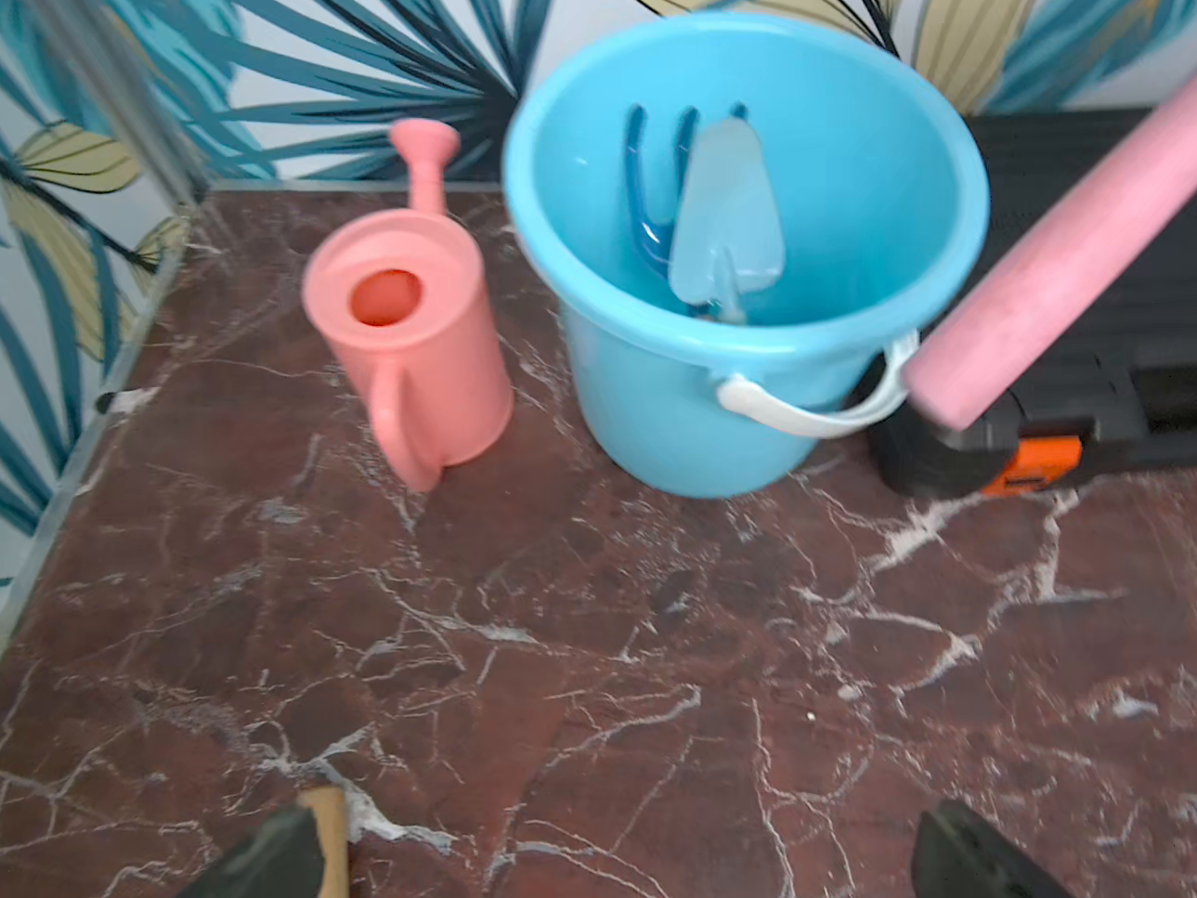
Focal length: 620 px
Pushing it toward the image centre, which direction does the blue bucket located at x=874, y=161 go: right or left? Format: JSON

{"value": "left"}

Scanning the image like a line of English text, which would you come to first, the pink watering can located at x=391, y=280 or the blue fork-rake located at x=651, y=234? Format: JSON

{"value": "the pink watering can"}

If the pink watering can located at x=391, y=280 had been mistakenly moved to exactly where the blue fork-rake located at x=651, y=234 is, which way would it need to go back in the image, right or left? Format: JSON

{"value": "left"}

